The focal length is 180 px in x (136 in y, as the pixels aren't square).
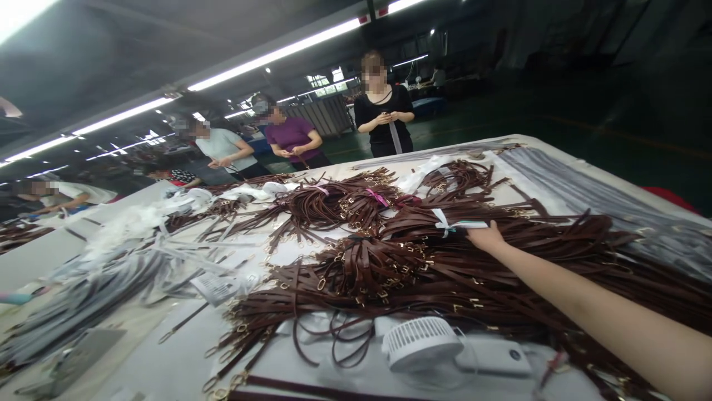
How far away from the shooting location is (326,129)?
5920mm

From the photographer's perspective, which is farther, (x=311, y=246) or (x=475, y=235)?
(x=311, y=246)

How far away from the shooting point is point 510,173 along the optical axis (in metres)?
1.00

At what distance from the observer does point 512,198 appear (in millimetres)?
848

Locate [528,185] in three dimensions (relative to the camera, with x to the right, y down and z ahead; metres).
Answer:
(0.833, -0.109, 0.888)

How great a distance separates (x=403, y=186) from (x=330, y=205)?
19.53 inches

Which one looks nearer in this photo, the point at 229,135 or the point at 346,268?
the point at 346,268

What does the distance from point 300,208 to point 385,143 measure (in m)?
1.08

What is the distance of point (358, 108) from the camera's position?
1.45 metres

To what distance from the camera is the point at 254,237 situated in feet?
3.65

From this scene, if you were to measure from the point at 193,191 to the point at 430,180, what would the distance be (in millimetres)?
2324

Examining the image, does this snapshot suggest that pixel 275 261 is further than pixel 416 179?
No

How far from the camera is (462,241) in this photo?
63.8 centimetres

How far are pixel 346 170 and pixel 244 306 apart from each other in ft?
4.46

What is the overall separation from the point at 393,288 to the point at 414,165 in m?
1.11

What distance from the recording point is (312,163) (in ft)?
5.84

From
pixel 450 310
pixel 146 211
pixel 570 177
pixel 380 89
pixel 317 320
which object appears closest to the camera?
pixel 450 310

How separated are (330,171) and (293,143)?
50.9cm

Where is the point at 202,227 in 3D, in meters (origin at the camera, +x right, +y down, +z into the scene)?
(-1.281, 0.279, 1.398)

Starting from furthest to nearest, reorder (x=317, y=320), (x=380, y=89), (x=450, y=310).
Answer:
(x=380, y=89) → (x=317, y=320) → (x=450, y=310)

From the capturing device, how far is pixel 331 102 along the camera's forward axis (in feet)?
19.31

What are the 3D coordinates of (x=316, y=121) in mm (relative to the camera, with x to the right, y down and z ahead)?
(-1621, -3699, 6079)

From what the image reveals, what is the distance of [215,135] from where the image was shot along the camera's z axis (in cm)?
183.2
